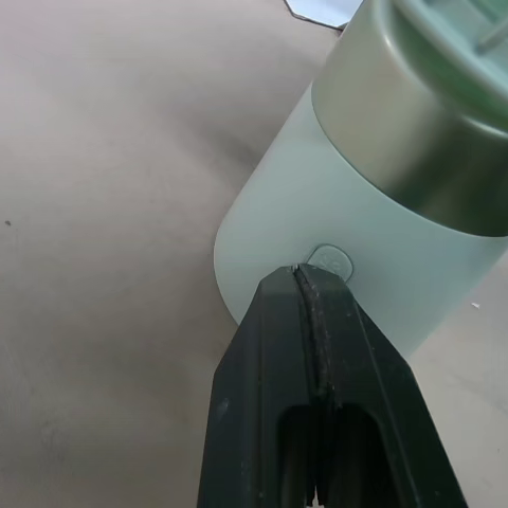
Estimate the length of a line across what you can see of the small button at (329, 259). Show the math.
True size ≈ 1.0 cm
Endpoints: (313, 252), (353, 270)
Size in the image = sqrt((353 - 313)^2 + (270 - 252)^2) = 44 px
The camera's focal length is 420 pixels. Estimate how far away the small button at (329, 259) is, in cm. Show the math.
Depth = focal length * true size / size in the image = 420 * 1.0 / 44 = 9.5 cm
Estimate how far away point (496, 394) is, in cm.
15.3
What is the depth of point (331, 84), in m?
0.092
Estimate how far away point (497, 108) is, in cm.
7.0
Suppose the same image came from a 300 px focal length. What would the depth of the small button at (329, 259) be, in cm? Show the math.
Depth = focal length * true size / size in the image = 300 * 1.0 / 44 = 6.8 cm
